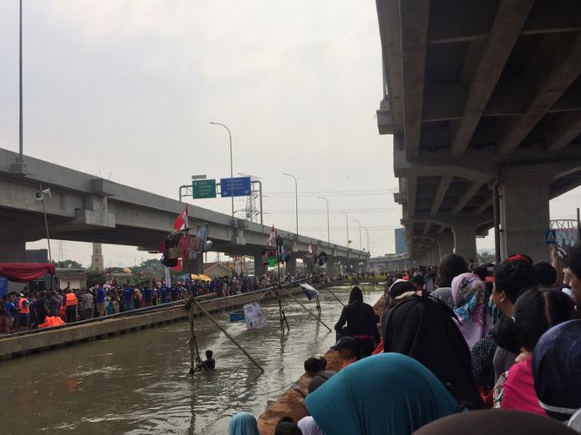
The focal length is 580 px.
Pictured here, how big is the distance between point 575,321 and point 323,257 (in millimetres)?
52333

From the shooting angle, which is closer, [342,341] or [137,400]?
[342,341]

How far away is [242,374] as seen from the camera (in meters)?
15.5

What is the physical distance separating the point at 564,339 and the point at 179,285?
41.9 metres

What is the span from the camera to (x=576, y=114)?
16.0m

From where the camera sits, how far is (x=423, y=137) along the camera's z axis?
20.1m

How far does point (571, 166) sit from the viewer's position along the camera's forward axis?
19.9m

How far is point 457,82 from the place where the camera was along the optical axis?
1477 centimetres

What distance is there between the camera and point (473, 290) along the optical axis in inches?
201

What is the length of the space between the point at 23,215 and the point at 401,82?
22.8 meters

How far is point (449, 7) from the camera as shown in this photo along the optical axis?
10468 millimetres

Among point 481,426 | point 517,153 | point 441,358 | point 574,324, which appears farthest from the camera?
point 517,153

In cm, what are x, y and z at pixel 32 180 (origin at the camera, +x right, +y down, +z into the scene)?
(-1150, -165, 2580)

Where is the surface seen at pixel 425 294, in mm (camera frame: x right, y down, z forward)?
(936, 534, 3983)

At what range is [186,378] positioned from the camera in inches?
604

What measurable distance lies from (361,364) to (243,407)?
10283mm

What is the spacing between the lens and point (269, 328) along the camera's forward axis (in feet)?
87.3

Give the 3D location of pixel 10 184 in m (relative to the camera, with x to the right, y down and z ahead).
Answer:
(-12.27, -1.47, 25.39)

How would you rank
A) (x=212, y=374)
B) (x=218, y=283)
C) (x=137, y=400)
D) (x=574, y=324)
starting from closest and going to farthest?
(x=574, y=324)
(x=137, y=400)
(x=212, y=374)
(x=218, y=283)

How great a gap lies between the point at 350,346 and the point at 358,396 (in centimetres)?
567

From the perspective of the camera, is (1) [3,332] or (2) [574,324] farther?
(1) [3,332]

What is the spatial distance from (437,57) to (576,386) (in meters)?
12.1
